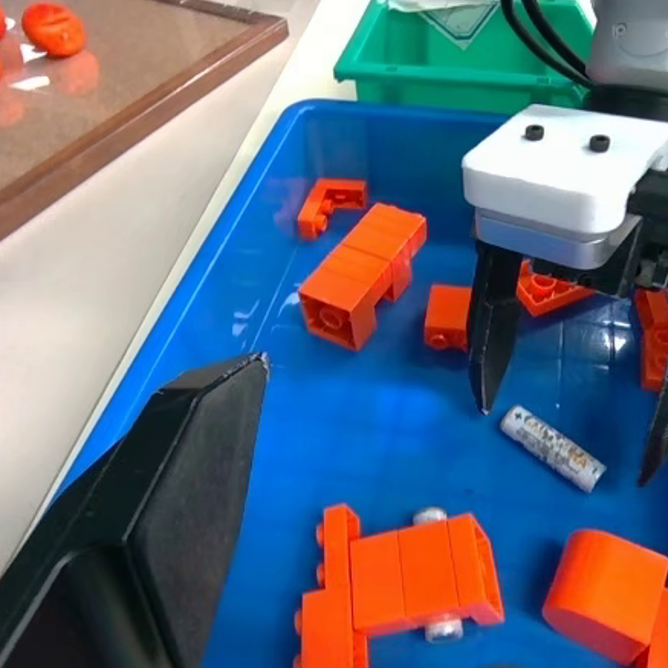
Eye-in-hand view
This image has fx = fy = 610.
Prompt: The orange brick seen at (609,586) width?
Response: 0.03 meters

